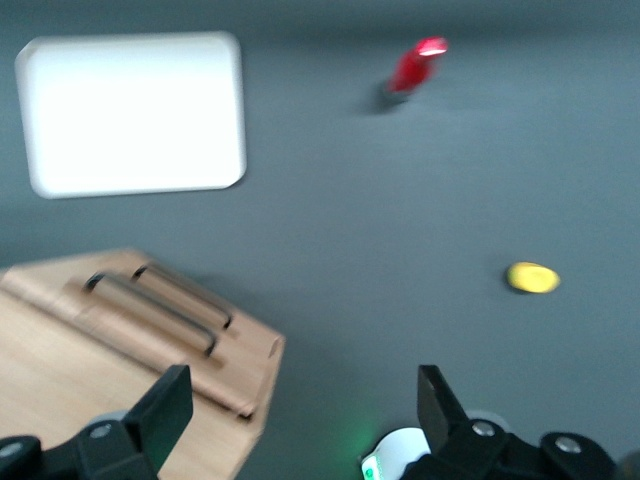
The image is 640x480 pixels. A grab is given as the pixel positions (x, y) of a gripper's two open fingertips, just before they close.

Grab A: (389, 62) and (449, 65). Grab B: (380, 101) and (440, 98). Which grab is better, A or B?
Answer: A

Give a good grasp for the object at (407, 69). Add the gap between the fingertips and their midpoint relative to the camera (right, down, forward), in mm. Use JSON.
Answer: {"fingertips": [[394, 50], [440, 73]], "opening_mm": 75, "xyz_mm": [135, -260, 557]}

